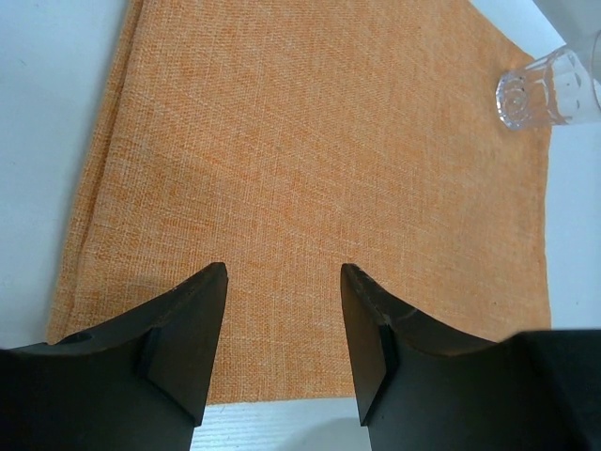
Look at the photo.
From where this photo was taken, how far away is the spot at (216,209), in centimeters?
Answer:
19.9 centimeters.
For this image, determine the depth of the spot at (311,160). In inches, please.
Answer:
9.6 inches.
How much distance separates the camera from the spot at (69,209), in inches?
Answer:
6.7 inches.
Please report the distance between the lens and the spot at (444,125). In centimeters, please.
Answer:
33.3 centimeters.
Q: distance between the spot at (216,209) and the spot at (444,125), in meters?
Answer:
0.236 meters.
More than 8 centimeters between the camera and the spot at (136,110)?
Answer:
Yes.
